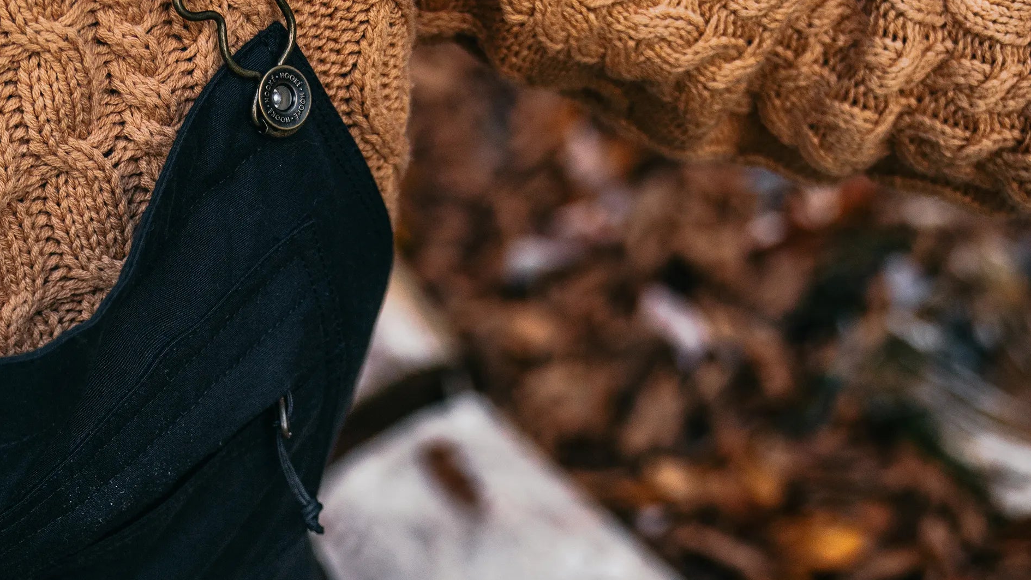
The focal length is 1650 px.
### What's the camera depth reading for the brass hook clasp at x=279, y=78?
456 millimetres

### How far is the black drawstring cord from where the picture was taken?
500 millimetres

